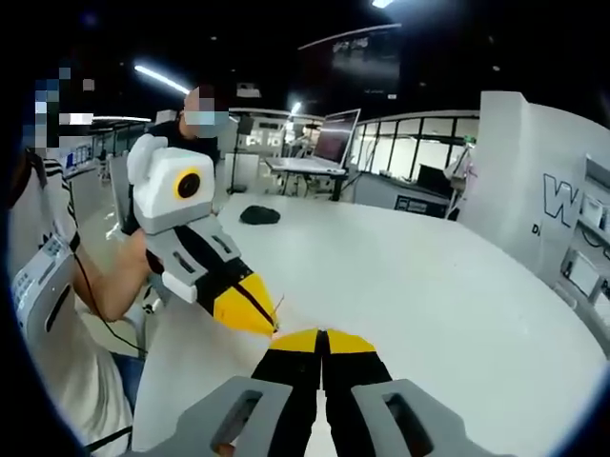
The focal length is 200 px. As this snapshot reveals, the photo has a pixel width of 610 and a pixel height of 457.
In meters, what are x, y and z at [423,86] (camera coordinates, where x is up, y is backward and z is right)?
(2.871, -2.584, 2.039)

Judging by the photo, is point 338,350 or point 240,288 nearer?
point 338,350

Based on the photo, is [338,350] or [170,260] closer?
[338,350]

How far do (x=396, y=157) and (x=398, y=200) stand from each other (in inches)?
111.28

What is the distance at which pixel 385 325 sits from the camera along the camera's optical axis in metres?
0.241

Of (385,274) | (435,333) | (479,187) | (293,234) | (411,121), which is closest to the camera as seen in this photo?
(435,333)

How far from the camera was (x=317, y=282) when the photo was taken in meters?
0.310

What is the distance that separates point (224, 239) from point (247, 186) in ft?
12.528

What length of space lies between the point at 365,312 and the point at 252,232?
0.294 meters

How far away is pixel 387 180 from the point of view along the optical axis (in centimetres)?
255.1

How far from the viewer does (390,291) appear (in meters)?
0.312

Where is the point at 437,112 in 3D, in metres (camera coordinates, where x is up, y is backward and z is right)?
(2.601, -3.029, 2.522)

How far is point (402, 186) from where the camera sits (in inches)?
88.31

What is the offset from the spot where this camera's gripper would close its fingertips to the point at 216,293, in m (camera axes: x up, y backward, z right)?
(0.012, -0.009, -0.087)

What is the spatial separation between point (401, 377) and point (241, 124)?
389.0 cm

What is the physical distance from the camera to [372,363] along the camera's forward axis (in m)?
0.071

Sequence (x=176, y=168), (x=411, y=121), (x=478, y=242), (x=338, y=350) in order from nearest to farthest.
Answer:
(x=338, y=350) → (x=176, y=168) → (x=478, y=242) → (x=411, y=121)

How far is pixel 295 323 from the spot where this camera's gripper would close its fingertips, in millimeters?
113

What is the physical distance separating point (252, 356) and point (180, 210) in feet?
0.511

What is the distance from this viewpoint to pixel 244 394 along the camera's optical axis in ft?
0.155

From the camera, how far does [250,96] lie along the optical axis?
13.668ft

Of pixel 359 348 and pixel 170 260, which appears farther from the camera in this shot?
pixel 170 260

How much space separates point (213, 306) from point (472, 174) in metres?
3.144

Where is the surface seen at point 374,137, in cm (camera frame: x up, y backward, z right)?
(275.5, -490.2, 159.9)

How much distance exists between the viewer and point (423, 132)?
11.664ft

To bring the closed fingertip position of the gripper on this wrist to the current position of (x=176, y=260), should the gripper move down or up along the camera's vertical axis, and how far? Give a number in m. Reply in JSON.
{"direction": "up", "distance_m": 0.036}

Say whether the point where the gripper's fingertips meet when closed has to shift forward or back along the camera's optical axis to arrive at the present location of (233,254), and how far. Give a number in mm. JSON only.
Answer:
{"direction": "forward", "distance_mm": 53}
